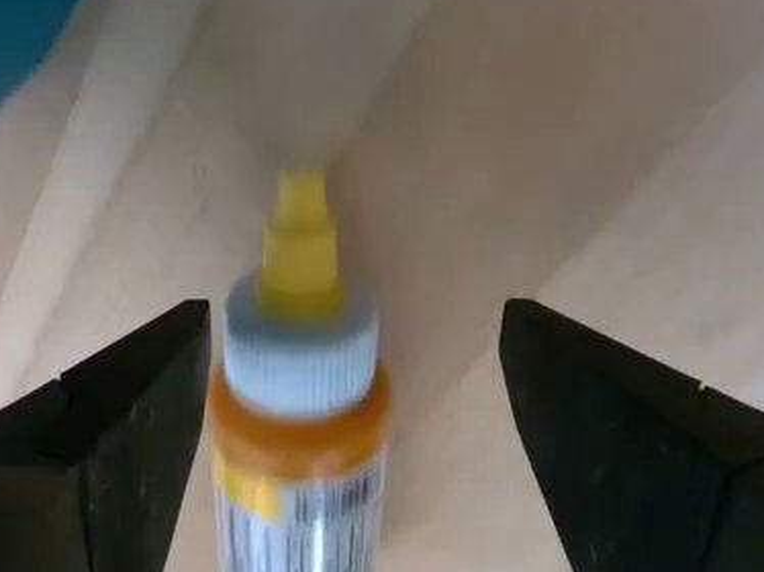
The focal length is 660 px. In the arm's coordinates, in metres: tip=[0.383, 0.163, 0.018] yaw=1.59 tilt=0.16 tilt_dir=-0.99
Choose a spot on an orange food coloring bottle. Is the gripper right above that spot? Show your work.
Orange food coloring bottle: pixel (295, 438)
Going straight down, the gripper lands at: (361, 332)
Error right in the image ≈ -0.010 m
Error up in the image ≈ -0.017 m
Image right, in the arm's axes = (cos(yaw), sin(yaw)) = (cos(1.59), sin(1.59)) = (-0.019, 1.000)
Image up, in the arm's axes = (-sin(yaw), cos(yaw)) = (-1.000, -0.019)
Move = error right × image right + error up × image up = -0.010 × (-0.019, 1.000) + (-0.017) × (-1.000, -0.019) = (0.017, -0.010) m
Target = tip + move = (0.383, 0.163) + (0.017, -0.010) = (0.400, 0.153) m
Distance to move = √(0.017² + (-0.010)²) = 0.01972 m
Lined up (within 0.02 m)? 0.01972 < 0.02, so yes
